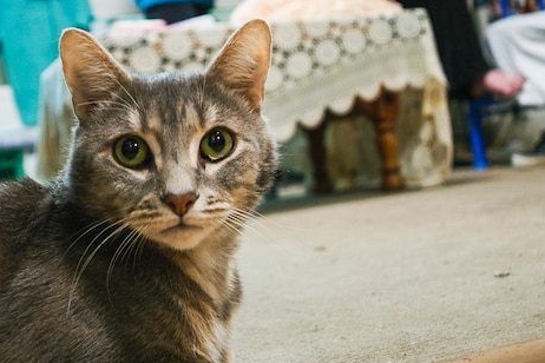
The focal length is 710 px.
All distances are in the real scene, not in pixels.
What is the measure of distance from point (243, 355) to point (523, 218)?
1.06 m

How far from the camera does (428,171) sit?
288cm

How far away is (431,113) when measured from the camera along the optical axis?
280cm

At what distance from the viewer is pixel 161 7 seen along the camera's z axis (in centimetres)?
355

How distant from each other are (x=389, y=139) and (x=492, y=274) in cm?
163

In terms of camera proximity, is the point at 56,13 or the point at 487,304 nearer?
the point at 487,304

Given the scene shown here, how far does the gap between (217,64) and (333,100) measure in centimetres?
169

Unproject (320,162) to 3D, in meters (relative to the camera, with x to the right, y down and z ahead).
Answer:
(0.23, -0.10, 3.48)

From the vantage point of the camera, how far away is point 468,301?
1104 mm

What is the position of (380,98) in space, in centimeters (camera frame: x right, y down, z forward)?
(42, -33, 284)

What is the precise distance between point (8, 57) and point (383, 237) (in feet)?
10.7

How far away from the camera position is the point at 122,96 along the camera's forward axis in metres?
0.85

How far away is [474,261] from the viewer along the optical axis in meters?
1.40

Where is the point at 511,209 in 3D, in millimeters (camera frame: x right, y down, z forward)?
(648, 75, 1984)

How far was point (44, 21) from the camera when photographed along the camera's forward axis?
4.27 metres

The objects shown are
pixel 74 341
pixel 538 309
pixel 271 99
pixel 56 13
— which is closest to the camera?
pixel 74 341

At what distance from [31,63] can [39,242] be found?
12.6 ft

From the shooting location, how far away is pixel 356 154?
358cm

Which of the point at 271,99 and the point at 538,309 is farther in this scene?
the point at 271,99

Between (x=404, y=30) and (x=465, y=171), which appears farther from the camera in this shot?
(x=465, y=171)

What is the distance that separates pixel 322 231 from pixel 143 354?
54.5 inches

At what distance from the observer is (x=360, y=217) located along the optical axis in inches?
89.5

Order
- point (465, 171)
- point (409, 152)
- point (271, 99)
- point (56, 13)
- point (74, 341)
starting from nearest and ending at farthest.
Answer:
point (74, 341) < point (271, 99) < point (409, 152) < point (465, 171) < point (56, 13)
